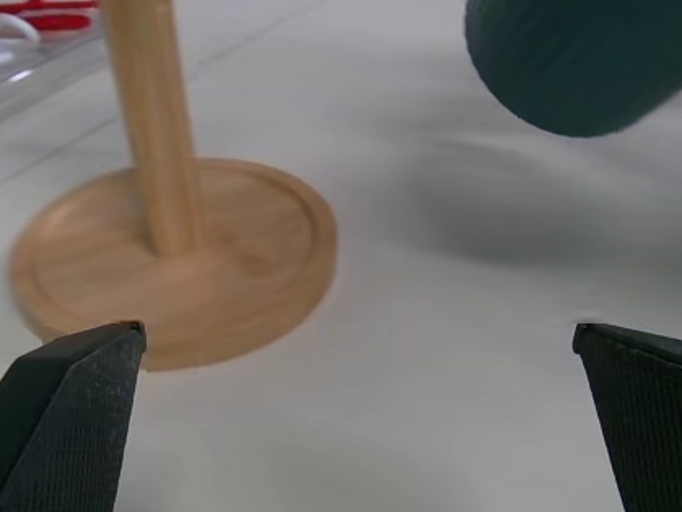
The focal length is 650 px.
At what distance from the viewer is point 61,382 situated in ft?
0.228

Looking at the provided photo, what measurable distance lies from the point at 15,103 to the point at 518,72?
1.017 feet

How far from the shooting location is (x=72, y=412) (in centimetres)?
7.1

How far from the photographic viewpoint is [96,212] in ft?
0.905

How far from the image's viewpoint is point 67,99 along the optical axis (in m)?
0.395

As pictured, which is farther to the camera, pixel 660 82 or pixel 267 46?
pixel 267 46

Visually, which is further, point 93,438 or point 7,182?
point 7,182

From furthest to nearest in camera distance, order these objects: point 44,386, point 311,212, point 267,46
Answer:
point 267,46
point 311,212
point 44,386

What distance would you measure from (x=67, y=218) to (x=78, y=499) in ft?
0.741

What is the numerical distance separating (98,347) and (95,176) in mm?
266

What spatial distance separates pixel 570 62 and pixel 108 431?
0.185m

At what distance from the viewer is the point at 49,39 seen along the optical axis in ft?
1.417

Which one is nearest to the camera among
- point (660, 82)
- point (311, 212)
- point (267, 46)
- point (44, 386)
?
point (44, 386)

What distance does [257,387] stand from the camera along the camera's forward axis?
214mm

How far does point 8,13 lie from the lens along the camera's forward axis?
1.423 ft

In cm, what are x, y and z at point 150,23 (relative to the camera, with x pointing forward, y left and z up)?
(20.6, 6.1, 7.4)

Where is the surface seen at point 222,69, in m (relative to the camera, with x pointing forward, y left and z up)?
(0.430, 0.079, 0.124)

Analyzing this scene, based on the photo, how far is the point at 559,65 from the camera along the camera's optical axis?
21.4 centimetres

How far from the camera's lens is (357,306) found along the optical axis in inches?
9.72

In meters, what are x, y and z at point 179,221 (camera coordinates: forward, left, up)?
(0.247, 0.062, 0.013)

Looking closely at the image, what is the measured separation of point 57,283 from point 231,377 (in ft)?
0.273

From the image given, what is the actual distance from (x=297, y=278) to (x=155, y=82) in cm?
8.8

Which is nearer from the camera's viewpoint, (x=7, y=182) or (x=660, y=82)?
(x=660, y=82)
